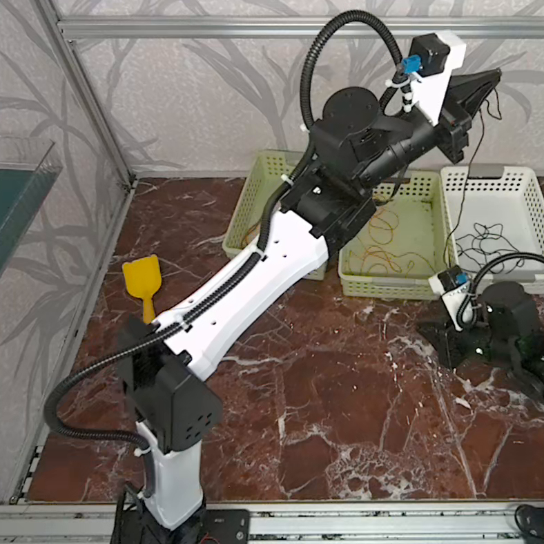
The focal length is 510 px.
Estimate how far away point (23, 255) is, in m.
0.91
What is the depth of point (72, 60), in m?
1.00
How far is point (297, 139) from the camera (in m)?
1.21
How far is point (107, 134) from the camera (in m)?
1.14
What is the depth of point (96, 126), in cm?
111.4
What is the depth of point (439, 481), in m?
0.81
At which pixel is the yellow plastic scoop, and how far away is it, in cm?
(143, 276), 104.3 cm
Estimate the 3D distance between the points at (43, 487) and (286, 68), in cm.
85.8
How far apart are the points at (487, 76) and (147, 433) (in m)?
0.53
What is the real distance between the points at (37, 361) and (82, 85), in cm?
54.4
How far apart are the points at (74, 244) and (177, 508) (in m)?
0.65
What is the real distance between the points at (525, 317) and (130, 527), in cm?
65.2
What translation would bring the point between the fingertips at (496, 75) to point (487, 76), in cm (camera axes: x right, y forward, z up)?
-1.4, -1.4, -0.6
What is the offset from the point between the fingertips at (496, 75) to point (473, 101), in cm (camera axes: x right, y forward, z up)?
-2.5, 0.6, -2.9
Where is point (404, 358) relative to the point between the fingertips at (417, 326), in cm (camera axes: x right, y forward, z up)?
-1.3, 7.3, -7.4
